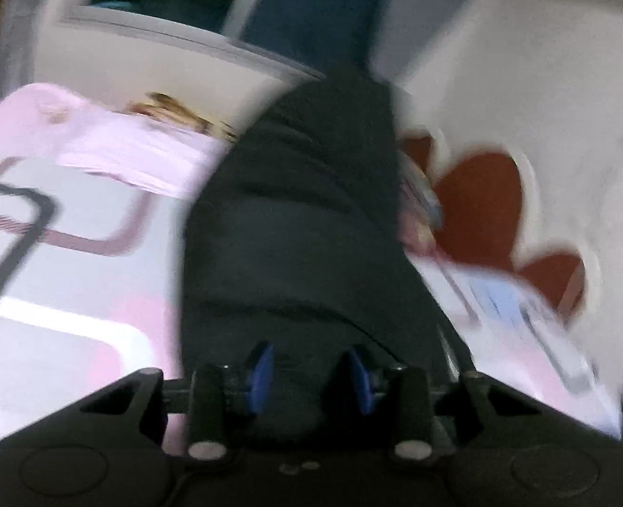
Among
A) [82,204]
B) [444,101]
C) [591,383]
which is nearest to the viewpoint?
[82,204]

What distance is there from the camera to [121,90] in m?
1.348

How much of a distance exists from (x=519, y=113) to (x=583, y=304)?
36.53 inches

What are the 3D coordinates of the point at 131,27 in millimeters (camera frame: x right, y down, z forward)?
(-838, -1064, 1221)

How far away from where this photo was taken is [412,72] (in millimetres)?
1687

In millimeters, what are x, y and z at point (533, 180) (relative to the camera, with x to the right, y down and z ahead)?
(871, -296, 1163)

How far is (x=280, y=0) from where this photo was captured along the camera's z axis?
4.543ft

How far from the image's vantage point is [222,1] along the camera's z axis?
1.311m

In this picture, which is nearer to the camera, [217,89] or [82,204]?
[82,204]

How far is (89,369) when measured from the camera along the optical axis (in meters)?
0.217

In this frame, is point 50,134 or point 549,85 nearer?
point 50,134

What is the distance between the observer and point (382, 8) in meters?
1.511

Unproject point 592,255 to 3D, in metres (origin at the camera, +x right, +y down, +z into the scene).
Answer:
(0.960, -0.007, 0.913)

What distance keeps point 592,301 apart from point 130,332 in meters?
1.257

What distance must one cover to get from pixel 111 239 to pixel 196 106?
4.614 ft

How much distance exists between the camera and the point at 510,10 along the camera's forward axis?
4.470ft

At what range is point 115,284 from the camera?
302 millimetres

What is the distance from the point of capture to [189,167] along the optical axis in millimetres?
632

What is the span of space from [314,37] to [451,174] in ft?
3.177

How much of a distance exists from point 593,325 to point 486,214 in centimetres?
64.4

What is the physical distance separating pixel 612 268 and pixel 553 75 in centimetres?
91.1

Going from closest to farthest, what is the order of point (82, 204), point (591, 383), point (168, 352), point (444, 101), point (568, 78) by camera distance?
point (168, 352) → point (82, 204) → point (591, 383) → point (568, 78) → point (444, 101)
